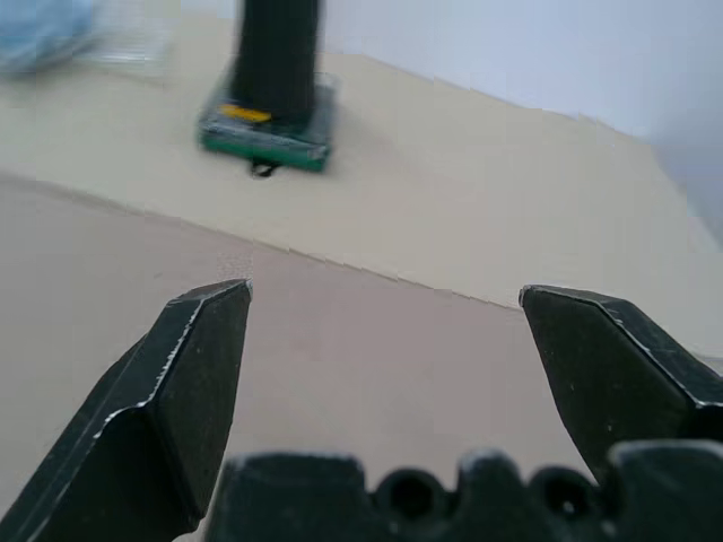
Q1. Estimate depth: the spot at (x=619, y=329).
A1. The distance from the camera to the spot at (x=619, y=329) is 70 mm.

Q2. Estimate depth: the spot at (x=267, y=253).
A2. The distance from the camera to the spot at (x=267, y=253) is 296 mm.

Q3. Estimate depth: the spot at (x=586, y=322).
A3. The distance from the camera to the spot at (x=586, y=322) is 77 mm.

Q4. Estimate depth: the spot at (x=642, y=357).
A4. The distance from the camera to the spot at (x=642, y=357) is 65 mm.

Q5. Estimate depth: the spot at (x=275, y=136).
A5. The distance from the camera to the spot at (x=275, y=136) is 368 mm.

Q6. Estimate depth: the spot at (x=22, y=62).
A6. The distance from the camera to the spot at (x=22, y=62) is 372 mm.

